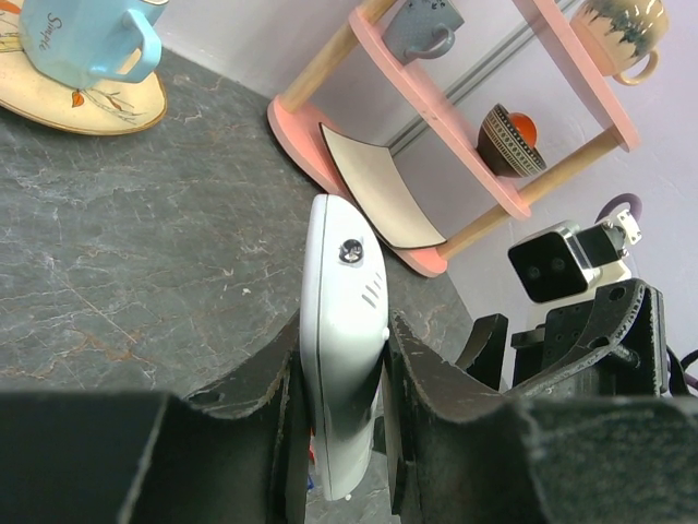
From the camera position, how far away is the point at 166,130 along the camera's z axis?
1.478 feet

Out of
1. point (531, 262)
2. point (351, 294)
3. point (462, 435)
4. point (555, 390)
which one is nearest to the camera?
point (462, 435)

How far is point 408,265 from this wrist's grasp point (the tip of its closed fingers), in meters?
0.566

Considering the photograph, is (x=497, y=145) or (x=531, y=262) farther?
(x=497, y=145)

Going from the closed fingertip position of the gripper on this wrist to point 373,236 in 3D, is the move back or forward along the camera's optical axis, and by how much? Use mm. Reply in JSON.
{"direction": "back", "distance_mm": 42}

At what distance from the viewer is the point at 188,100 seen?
509 millimetres

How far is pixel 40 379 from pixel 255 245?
0.239 metres

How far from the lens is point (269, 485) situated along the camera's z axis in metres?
0.067

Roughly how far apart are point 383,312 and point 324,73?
0.566 meters

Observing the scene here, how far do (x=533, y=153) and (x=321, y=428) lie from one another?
21.15 inches

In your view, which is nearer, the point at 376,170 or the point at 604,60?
the point at 604,60

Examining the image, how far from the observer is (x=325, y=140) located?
0.613 metres

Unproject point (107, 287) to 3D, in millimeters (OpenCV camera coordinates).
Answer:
(-180, 18, 308)

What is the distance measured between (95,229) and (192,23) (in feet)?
1.187

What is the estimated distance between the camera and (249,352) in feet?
1.216

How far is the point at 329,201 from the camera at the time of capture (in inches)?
4.19

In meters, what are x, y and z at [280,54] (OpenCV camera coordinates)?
(-0.114, -0.319, 0.649)

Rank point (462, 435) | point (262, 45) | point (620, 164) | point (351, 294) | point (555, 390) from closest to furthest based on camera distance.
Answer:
point (462, 435), point (351, 294), point (555, 390), point (262, 45), point (620, 164)

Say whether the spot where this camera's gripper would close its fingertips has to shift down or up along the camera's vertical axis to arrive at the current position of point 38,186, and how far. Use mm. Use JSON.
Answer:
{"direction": "up", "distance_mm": 76}

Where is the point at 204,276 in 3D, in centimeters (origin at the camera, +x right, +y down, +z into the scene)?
(-13.5, 1.2, 38.0)

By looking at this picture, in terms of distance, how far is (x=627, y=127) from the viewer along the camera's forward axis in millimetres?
526

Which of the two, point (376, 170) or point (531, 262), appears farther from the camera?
point (376, 170)

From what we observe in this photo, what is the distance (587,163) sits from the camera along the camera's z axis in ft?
2.060

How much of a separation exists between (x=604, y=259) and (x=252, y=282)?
303 millimetres

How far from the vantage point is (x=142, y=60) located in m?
0.323

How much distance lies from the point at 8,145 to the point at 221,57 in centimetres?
36.4

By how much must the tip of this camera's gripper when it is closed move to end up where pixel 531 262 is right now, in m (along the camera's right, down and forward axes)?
(0.114, -0.020, 0.122)
